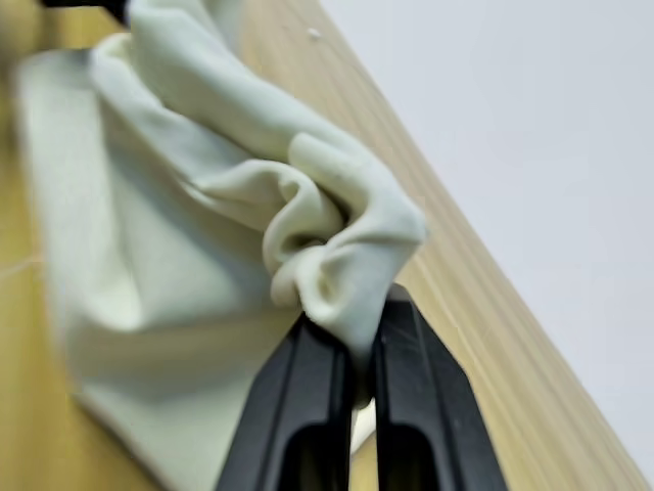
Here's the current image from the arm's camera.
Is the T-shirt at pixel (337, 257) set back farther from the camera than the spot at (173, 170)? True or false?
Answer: false
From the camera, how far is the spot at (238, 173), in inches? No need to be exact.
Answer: 3 inches, roughly.
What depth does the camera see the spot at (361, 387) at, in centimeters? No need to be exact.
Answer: It's 7 centimeters away.
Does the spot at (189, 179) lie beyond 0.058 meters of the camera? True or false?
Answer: true
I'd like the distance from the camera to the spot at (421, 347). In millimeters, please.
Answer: Close to 60 millimeters.
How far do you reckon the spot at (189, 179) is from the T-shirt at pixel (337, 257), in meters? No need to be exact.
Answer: Around 0.05 meters.
